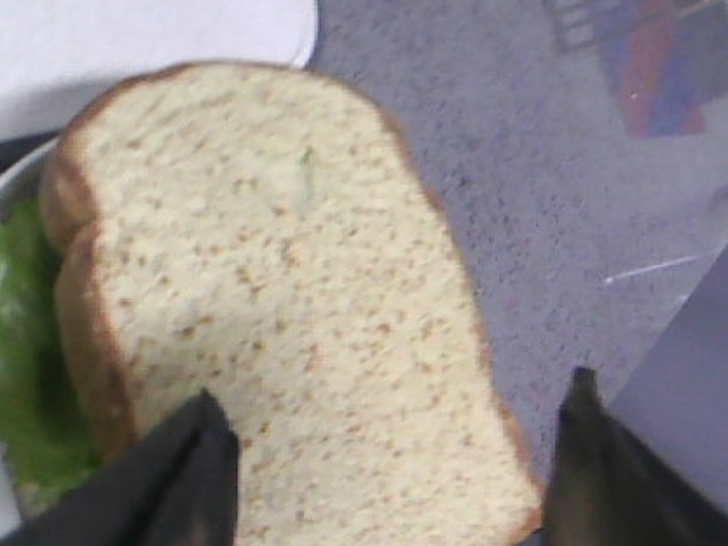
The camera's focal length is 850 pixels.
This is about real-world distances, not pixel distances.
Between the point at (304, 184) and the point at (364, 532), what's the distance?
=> 3.4 in
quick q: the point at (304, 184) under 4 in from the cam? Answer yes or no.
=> no
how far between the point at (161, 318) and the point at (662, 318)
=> 17.0 in
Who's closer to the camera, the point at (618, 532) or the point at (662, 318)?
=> the point at (618, 532)
